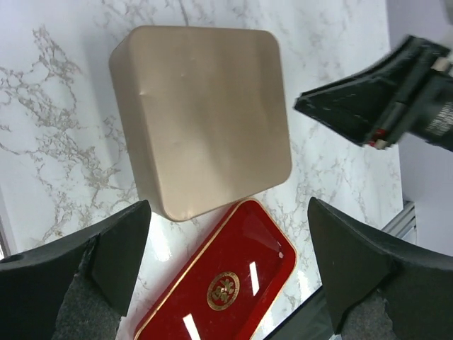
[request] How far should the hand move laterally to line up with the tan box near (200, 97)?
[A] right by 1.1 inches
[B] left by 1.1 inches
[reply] [B] left by 1.1 inches
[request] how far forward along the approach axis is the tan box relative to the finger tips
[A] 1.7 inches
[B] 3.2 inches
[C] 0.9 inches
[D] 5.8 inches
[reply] [D] 5.8 inches
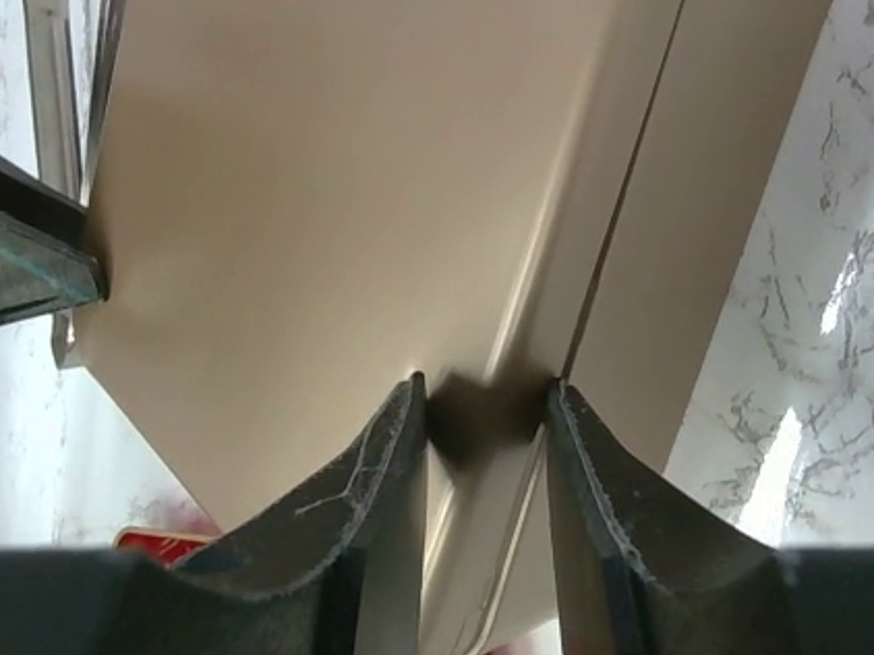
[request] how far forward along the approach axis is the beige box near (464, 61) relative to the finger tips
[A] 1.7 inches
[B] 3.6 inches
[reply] [A] 1.7 inches
